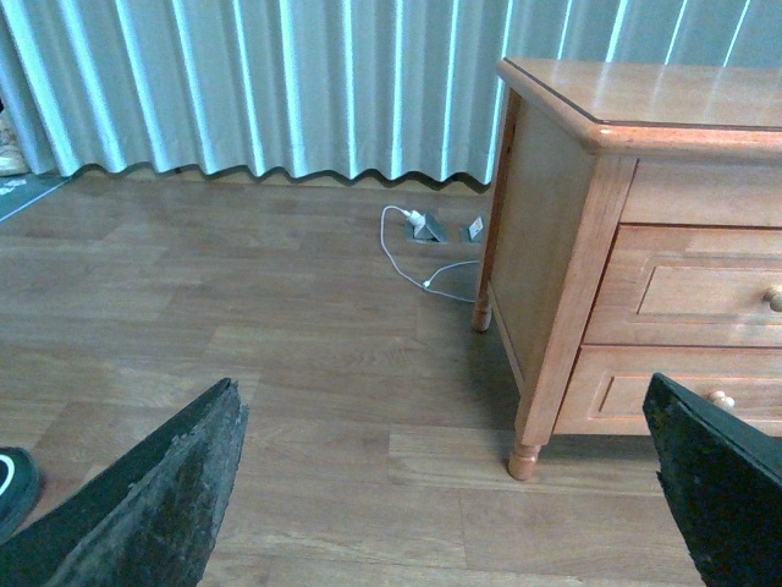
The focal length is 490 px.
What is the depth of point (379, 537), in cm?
64.1
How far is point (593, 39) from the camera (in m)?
1.414
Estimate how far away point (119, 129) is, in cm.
160.8
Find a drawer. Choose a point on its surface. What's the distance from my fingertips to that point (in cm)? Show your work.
Where the fingertips would meet: pixel (433, 403), depth: about 10.2 cm
Drawer: pixel (679, 286), depth: about 50.3 cm
Ahead = object depth - fingertip depth = 50.3 - 10.2 = 40.1 cm
Right of the fingertips: about 29.2 cm
Down from the fingertips: about -3.6 cm
Distance = sqrt(ahead^2 + right^2 + down^2) = sqrt(40.1^2 + 29.2^2 + (-3.6)^2) = 49.7 cm
